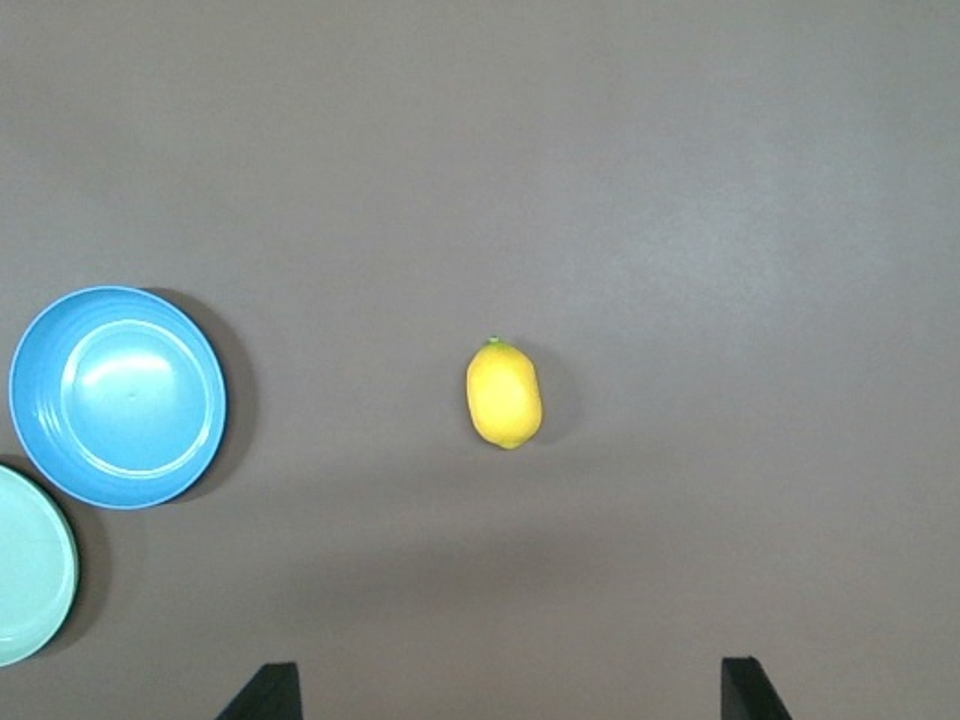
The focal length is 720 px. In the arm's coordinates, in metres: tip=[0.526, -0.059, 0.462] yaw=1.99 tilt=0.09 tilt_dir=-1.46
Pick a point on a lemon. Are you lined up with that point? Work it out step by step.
Lemon: at (501, 377)
Where the gripper would land: (587, 429)
Error right in the image ≈ -0.066 m
Error up in the image ≈ 0.049 m
Image right, in the arm's axes = (cos(yaw), sin(yaw)) = (cos(1.99), sin(1.99)) = (-0.407, 0.913)
Image up, in the arm's axes = (-sin(yaw), cos(yaw)) = (-0.913, -0.407)
Move = error right × image right + error up × image up = -0.066 × (-0.407, 0.913) + 0.049 × (-0.913, -0.407) = (-0.018, -0.080) m
New position = tip + move = (0.526, -0.059) + (-0.018, -0.080) = (0.508, -0.139) m
Length of the move = √((-0.018)² + (-0.080)²) = 0.082 m
Lined up (within 0.02 m)? 0.082 ≥ 0.02, so no
